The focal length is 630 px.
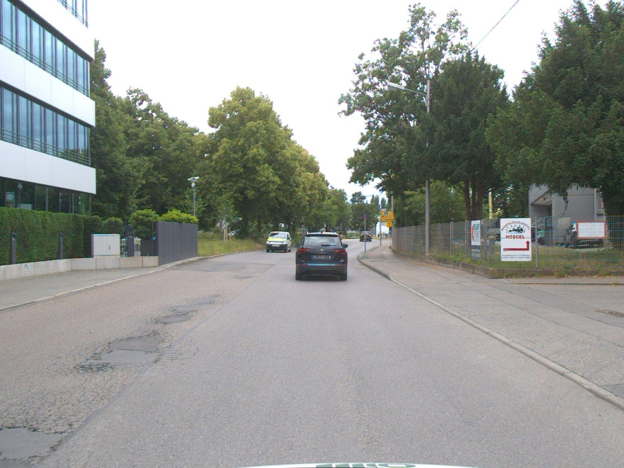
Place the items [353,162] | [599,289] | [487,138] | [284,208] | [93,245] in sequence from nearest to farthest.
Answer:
[599,289], [487,138], [93,245], [353,162], [284,208]

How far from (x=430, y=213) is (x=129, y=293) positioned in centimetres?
1676

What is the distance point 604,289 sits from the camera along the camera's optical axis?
15.4 meters

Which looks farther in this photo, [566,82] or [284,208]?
[284,208]

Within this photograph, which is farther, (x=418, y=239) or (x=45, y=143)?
(x=418, y=239)

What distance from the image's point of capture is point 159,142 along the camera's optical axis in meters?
61.2

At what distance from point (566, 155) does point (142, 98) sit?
173 ft

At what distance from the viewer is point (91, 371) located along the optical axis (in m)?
7.37

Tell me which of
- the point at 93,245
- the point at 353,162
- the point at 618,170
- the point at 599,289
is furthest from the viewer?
the point at 353,162

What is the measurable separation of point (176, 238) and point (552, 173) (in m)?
18.8

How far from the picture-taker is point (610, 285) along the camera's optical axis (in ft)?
53.6

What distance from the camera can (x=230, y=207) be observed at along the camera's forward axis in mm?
57213

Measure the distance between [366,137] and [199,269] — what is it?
1931 centimetres

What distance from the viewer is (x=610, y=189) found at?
20.7m

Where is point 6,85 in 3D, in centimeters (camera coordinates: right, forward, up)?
(-1196, 2506, 553)

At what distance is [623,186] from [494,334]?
12.0 meters

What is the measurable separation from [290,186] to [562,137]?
45448 mm

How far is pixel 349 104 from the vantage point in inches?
1610

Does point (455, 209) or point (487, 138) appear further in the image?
point (455, 209)

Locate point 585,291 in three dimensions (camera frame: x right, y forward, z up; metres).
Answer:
(6.85, 15.54, -1.37)

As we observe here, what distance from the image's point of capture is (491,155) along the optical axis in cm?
2660

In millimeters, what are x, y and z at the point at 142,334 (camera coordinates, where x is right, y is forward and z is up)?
(-2696, 10113, -1519)

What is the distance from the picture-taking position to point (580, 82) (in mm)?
19473
